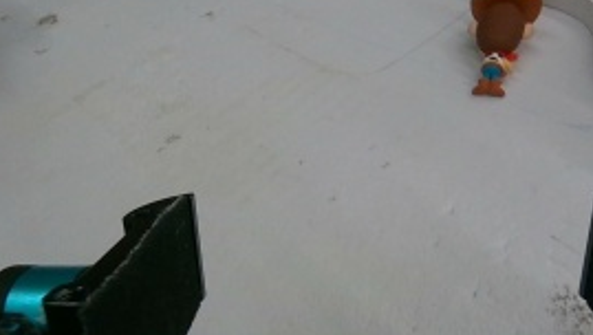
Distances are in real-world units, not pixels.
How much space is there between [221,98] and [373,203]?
131mm

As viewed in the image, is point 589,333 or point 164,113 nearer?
point 589,333

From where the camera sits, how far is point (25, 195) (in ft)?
0.91

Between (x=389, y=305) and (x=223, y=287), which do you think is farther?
(x=223, y=287)

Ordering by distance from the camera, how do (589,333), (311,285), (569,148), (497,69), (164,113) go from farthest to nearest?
(164,113) → (497,69) → (569,148) → (311,285) → (589,333)

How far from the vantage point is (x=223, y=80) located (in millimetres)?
317

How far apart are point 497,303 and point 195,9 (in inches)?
12.81

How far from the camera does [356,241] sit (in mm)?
207

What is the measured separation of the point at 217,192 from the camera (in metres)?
0.25

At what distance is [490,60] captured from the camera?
257mm

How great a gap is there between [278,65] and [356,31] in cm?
5.8

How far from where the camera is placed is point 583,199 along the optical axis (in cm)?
19.7

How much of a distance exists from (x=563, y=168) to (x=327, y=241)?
0.11 meters

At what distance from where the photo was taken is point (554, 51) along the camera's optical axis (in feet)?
0.89

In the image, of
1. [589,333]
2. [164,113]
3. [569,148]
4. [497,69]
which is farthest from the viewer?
[164,113]

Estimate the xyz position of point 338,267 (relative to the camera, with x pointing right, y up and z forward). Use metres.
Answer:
(0.018, -0.042, 0.199)

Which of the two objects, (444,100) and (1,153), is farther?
(1,153)

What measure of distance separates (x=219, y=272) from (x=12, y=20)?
1.226 feet

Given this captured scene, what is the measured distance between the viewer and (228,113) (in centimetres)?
29.1

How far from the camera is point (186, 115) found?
0.30 m

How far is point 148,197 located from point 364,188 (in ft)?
0.37

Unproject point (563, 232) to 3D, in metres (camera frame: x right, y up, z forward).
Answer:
(0.111, -0.027, 0.188)

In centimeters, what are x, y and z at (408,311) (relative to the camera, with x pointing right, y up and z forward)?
(4.3, -5.6, 17.8)
